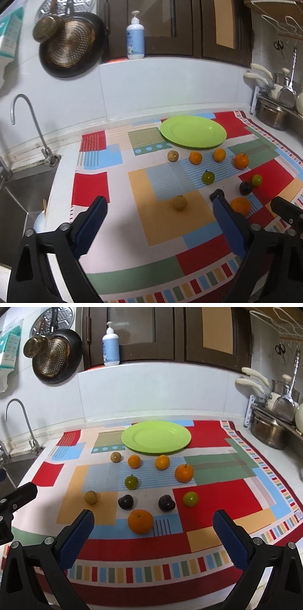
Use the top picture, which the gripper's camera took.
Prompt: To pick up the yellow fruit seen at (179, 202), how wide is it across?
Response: 1.1 inches

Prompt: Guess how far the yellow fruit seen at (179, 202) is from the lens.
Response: 9.4 inches

